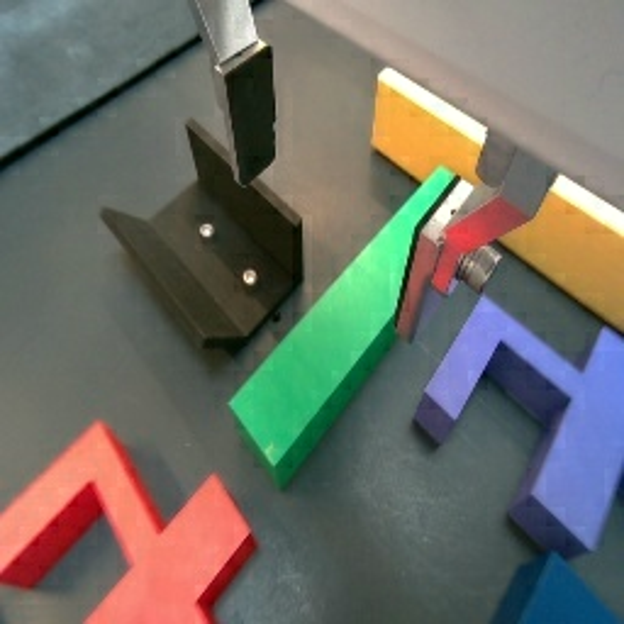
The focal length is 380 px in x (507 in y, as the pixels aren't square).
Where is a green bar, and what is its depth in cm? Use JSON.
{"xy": [298, 393], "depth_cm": 20.5}
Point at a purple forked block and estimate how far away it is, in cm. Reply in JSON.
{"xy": [564, 498], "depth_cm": 18.4}
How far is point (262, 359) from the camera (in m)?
0.255
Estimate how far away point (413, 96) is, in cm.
28.6
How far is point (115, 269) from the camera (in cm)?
29.1
